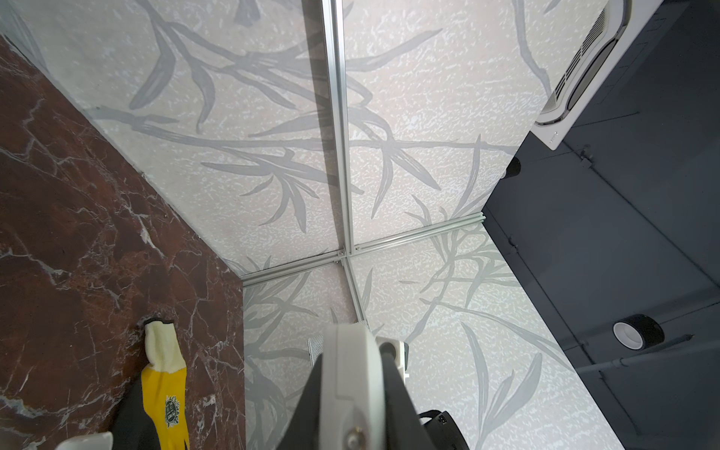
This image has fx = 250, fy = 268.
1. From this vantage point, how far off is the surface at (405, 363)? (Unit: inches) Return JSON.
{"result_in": 12.1}
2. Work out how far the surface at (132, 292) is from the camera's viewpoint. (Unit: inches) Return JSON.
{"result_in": 15.2}
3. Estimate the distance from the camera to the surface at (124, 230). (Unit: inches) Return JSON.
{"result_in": 15.6}
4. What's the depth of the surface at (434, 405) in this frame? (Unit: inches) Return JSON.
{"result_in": 28.0}
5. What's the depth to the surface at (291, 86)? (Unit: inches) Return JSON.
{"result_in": 18.3}
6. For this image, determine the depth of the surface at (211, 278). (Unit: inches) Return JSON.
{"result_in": 25.3}
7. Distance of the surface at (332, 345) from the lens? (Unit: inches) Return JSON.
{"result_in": 2.8}
